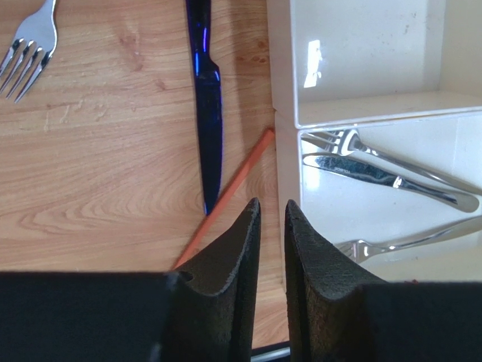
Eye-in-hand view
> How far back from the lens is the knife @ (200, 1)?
9.8 inches
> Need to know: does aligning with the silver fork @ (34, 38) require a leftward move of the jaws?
Yes
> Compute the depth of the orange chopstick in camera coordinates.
11.4 inches
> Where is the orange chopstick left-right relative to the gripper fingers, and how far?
Left 0.2 inches
